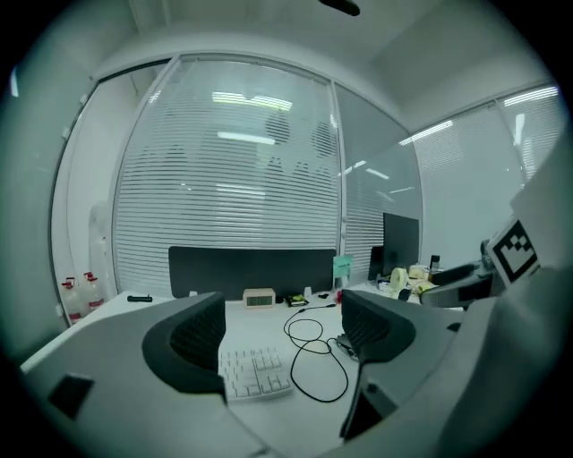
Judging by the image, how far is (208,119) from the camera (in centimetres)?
59.5

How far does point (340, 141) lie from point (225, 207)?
90.1 cm

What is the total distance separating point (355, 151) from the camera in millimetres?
895

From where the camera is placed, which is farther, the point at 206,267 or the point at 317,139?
the point at 317,139

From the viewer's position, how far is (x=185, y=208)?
574 millimetres

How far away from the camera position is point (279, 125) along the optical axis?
0.726m

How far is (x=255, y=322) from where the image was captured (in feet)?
1.498

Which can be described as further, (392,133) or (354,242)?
(392,133)

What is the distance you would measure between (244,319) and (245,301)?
8.9 centimetres

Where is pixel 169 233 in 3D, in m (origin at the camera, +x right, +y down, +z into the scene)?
(-0.582, 0.021, 0.545)

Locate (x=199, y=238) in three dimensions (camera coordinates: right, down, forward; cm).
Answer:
(-43.1, 4.3, 59.3)

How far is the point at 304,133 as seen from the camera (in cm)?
77.7

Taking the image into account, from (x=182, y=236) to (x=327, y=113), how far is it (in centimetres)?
128.8

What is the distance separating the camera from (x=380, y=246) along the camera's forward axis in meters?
0.885

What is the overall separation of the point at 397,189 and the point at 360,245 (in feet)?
2.567

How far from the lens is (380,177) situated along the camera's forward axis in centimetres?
98.2

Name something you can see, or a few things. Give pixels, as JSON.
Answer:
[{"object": "white keyboard", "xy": [255, 373]}]
